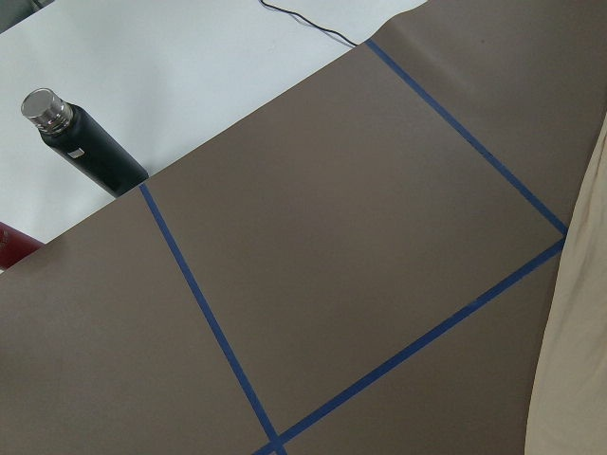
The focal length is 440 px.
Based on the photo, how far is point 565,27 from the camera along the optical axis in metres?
0.610

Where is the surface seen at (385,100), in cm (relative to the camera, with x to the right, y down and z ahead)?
(11.4, -18.3, 61.9)

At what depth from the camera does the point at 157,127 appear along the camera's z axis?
81.3 centimetres

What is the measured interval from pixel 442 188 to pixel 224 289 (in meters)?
0.301

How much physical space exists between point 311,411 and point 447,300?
0.195 meters

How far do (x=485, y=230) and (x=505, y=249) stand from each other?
3.1 cm

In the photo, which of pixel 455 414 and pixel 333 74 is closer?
pixel 455 414

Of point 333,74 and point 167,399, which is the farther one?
point 333,74

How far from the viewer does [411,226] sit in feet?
1.772

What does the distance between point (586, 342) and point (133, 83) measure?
0.853m

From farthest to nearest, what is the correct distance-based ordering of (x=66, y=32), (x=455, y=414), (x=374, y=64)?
(x=66, y=32), (x=374, y=64), (x=455, y=414)

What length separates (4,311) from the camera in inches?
23.58

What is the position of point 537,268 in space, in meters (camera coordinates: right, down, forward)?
(0.261, 0.043, 0.493)

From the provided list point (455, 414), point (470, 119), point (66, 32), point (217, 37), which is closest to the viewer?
point (455, 414)

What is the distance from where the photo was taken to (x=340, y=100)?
63.2 cm

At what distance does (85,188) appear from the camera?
2.586 feet

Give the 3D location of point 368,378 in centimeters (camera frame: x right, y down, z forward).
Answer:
(7.0, 16.2, 48.2)

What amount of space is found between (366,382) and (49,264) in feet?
1.505

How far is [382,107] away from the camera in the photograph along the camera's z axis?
615 mm

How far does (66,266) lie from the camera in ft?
1.998

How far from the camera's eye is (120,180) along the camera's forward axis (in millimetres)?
690

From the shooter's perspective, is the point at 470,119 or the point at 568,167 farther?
the point at 470,119

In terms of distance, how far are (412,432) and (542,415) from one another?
0.421 feet
